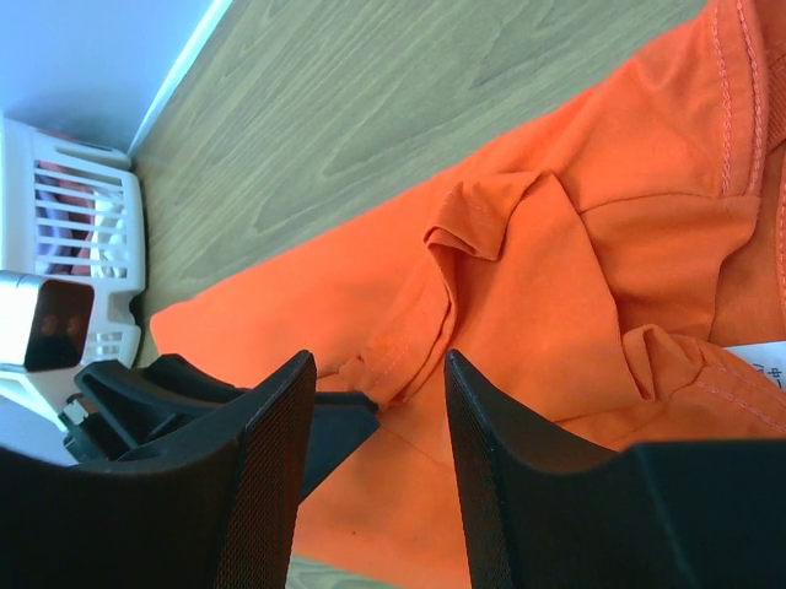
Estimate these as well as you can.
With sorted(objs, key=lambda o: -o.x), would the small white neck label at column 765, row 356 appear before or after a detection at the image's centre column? before
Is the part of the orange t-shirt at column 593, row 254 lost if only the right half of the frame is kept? no
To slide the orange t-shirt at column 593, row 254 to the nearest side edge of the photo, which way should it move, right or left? right
